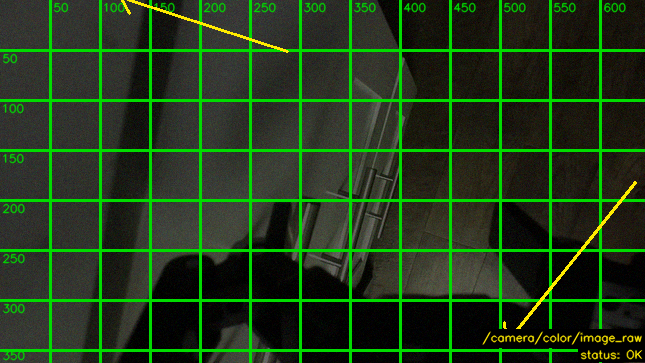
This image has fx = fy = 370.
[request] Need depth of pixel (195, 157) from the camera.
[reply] It's roughly 14.0 cm from the lens.
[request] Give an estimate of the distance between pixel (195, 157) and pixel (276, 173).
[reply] ~8.3 cm
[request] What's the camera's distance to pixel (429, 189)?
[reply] Depth: 94.3 cm.
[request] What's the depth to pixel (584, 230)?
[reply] 84.3 cm from the camera.
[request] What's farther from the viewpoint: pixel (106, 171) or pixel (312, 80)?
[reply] Pixel (312, 80) is further.
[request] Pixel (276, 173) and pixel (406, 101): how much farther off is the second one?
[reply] Roughly 49.8 cm.
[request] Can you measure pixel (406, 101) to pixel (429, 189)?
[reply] The distance is about 30.5 cm.
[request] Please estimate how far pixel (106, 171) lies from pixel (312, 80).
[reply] About 15.9 cm.
